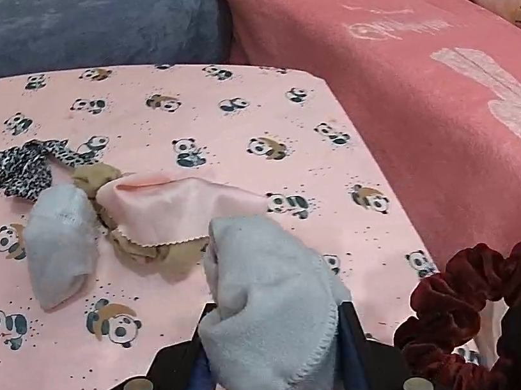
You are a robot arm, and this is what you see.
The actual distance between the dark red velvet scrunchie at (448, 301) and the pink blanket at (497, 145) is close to 32.0 cm.
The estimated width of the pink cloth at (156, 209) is 4.0 cm.
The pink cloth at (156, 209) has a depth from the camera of 21.8 cm.
